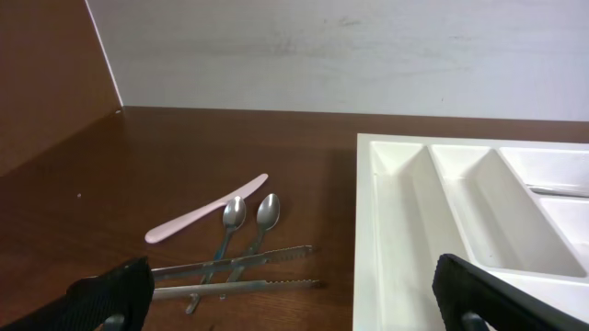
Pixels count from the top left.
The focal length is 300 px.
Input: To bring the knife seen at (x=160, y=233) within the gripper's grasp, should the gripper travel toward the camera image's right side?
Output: No.
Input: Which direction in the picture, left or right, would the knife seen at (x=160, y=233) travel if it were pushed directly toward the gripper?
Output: Right.
